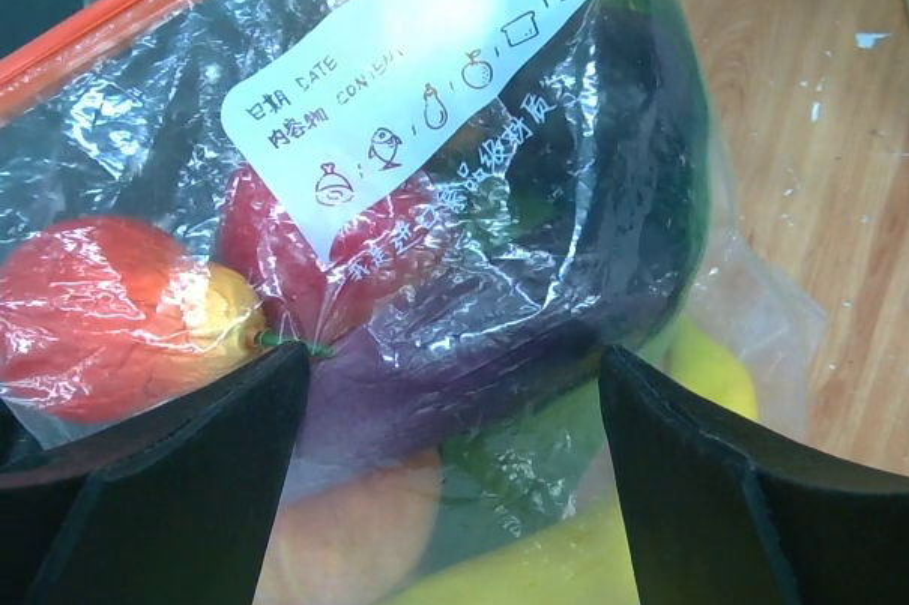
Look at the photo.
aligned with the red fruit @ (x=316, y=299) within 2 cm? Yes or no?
no
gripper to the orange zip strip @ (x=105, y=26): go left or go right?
left
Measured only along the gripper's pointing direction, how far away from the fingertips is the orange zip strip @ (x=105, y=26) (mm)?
roughly 73 mm
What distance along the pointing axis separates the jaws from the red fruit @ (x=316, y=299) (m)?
roughly 0.015 m
